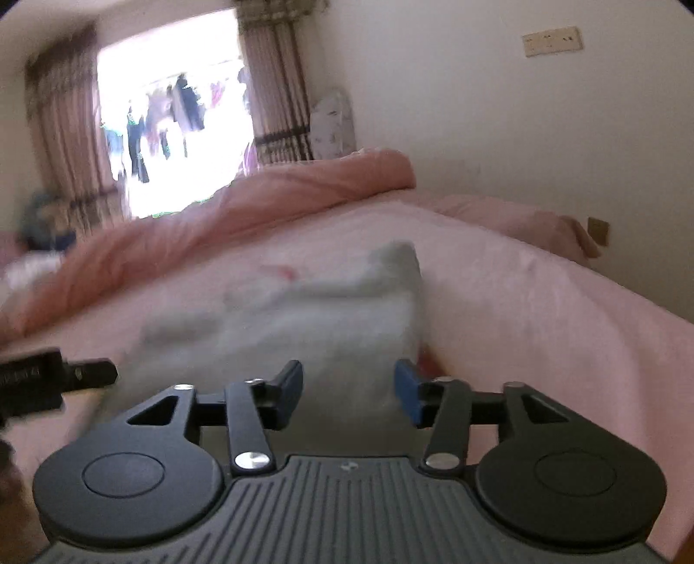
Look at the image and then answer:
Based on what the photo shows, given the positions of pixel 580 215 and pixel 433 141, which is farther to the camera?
pixel 433 141

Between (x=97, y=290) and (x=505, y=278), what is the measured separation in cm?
90.0

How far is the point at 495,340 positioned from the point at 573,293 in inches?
3.61

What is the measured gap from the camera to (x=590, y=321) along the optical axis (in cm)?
19.6

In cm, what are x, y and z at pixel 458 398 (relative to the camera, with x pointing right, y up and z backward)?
(3.0, -2.7, -8.4)

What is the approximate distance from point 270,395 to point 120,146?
11.313ft

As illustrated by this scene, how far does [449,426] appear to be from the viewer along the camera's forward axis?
7.1 cm

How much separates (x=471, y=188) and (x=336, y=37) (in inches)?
67.08

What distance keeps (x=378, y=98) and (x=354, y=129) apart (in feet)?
1.639

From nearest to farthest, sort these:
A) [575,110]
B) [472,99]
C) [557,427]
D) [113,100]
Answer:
1. [557,427]
2. [575,110]
3. [472,99]
4. [113,100]

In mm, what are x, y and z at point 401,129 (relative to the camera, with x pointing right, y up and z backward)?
(314, 1010, -1746)

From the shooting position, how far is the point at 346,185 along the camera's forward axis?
0.876m

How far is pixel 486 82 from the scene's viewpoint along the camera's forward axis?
1045 millimetres

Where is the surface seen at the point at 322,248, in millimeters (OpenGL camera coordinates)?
(-39, 78, -496)

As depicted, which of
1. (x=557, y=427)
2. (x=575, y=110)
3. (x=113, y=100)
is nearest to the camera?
(x=557, y=427)

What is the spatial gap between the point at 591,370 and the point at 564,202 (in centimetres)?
108.0

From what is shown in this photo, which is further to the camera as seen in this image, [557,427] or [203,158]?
[203,158]

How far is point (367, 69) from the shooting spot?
5.834 ft

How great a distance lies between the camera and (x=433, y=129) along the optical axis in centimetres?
148.5

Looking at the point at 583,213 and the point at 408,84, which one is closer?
the point at 583,213

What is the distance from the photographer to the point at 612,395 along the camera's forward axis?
0.450 feet

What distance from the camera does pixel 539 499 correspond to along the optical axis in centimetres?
4.3

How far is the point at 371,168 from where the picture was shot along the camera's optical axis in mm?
892
